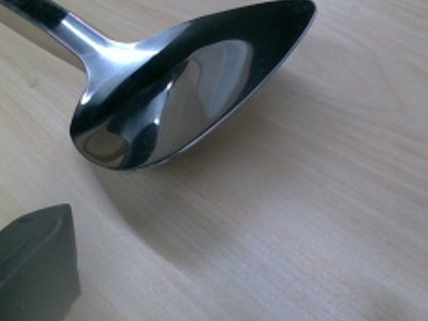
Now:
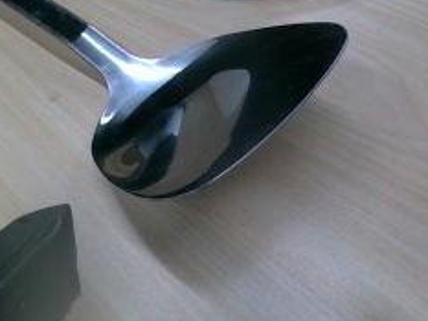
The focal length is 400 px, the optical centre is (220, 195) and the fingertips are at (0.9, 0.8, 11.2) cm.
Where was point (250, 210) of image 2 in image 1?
[226, 184]
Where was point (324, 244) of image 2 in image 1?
[299, 215]
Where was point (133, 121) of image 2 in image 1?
[111, 102]
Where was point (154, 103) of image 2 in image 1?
[132, 84]
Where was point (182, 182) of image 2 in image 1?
[157, 157]
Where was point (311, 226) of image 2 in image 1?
[286, 198]
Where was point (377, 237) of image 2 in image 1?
[350, 207]
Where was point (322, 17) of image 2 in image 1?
out of view
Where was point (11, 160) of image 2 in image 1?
out of view
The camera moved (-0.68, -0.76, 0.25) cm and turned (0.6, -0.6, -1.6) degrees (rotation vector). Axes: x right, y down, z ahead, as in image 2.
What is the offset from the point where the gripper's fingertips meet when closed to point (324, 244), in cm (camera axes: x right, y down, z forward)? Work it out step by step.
Match in image 1: (299, 215)
Lens distortion: small
Without the rotation = (299, 215) rotated by (-0.6, 0.6, 1.6) degrees = (303, 222)
Parallax in y = 222 − 244 = -22 px
Pixels from centre = 222 − 195 = 27 px
Depth = (focal length × move down − pixels from centre × move ahead) ÷ parallax = (400 × (-0.76) − 27 × 0.25) ÷ (-22) = (-304 − 6.75) ÷ (-22) = -310.75 ÷ (-22) = 14.1 cm
Right of the camera = (x − centre x) × depth ÷ focal length = (324 − 220) × 14.1 ÷ 400 = 3.7 cm
Down from the camera = (y − centre y) × depth ÷ focal length = (244 − 195) × 14.1 ÷ 400 = 1.7 cm
Offset = (right, down, depth) − fingertips = (3.7, 1.7, 14.1) − (0.9, 0.8, 11.2) = (2.8, 0.9, 2.9) cm
Between the fingers? no
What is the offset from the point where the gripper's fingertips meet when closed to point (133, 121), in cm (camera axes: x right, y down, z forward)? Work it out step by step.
Match in image 1: (111, 102)
Lens distortion: small
Without the rotation = (111, 102) rotated by (-0.6, 0.6, 1.6) degrees = (118, 104)
Parallax in y = 104 − 121 = -17 px
Pixels from centre = 104 − 195 = -91 px
Depth = (focal length × move down − pixels from centre × move ahead) ÷ parallax = (400 × (-0.76) − (-91) × 0.25) ÷ (-17) = (-304 − (-22.75)) ÷ (-17) = -281.25 ÷ (-17) = 16.5 cm
Right of the camera = (x − centre x) × depth ÷ focal length = (133 − 220) × 16.5 ÷ 400 = -3.6 cm
Down from the camera = (y − centre y) × depth ÷ focal length = (121 − 195) × 16.5 ÷ 400 = -3.1 cm
Offset = (right, down, depth) − fingertips = (-3.6, -3.1, 16.5) − (0.9, 0.8, 11.2) = (-4.5, -3.9, 5.3) cm
Between the fingers? no
